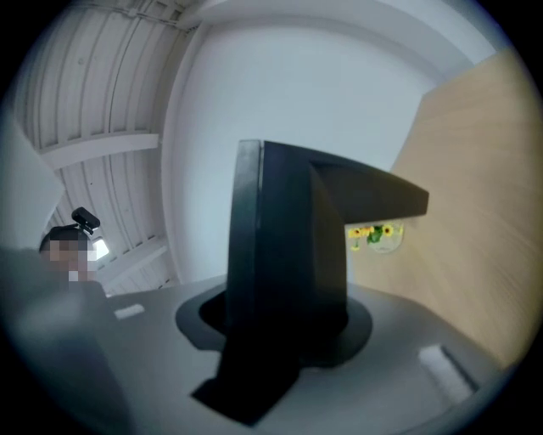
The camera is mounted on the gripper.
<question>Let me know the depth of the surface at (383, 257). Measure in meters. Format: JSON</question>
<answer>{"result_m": 0.346}</answer>
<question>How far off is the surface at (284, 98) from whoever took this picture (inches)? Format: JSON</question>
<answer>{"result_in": 22.0}</answer>
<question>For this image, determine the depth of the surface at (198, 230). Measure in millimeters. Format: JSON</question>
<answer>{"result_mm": 1324}</answer>
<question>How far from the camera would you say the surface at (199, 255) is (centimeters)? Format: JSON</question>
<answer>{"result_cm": 154.7}</answer>
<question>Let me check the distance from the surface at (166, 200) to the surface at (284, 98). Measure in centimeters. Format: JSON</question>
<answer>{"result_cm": 158.6}</answer>
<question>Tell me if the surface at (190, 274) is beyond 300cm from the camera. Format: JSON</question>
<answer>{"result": false}</answer>
